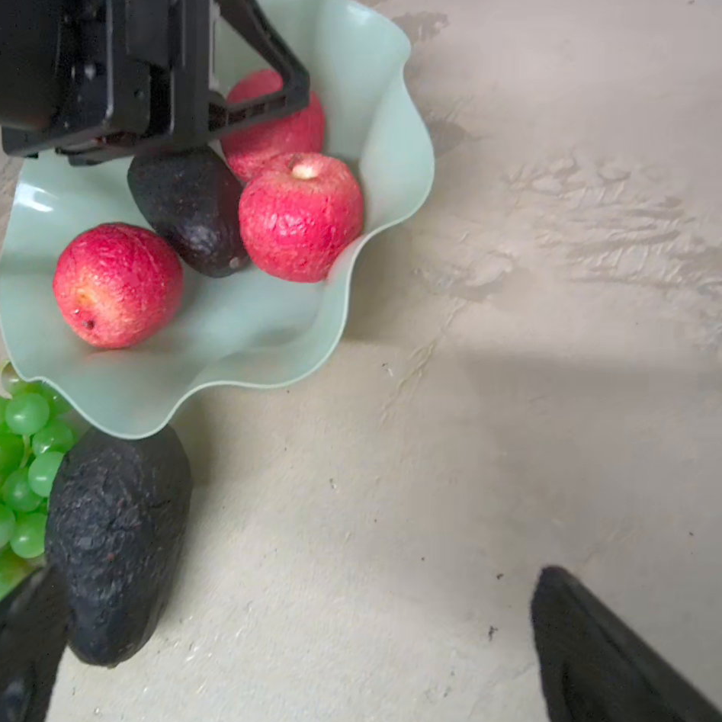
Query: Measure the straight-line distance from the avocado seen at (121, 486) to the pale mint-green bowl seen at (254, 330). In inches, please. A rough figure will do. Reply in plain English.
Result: The segment joining the avocado seen at (121, 486) and the pale mint-green bowl seen at (254, 330) has a length of 4 inches.
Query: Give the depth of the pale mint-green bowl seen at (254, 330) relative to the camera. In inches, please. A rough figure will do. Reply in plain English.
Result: The pale mint-green bowl seen at (254, 330) appears at a camera distance of 10 inches.
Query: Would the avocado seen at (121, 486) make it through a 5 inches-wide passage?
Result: Yes.
